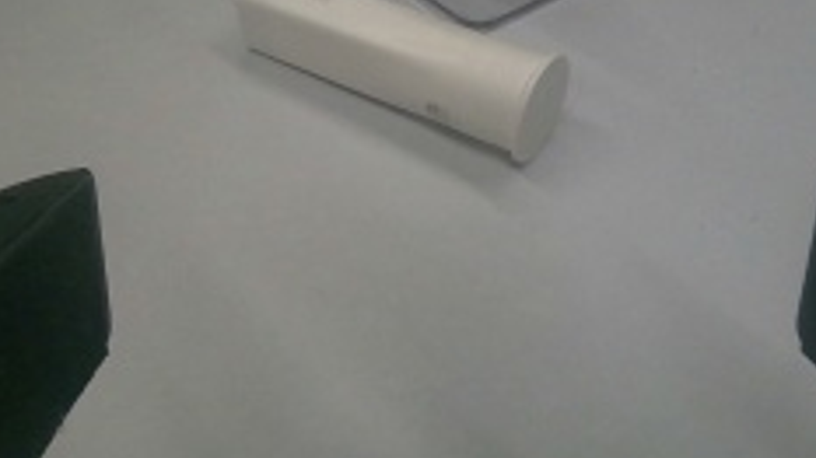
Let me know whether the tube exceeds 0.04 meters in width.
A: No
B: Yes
A
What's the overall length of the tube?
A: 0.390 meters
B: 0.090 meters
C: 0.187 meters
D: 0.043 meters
B
